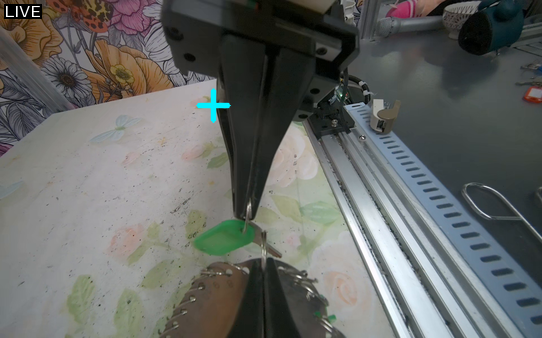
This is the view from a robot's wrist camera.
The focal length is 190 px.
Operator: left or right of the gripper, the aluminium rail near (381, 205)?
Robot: right
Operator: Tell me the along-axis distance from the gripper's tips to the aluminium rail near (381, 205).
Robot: approx. 12.5 cm
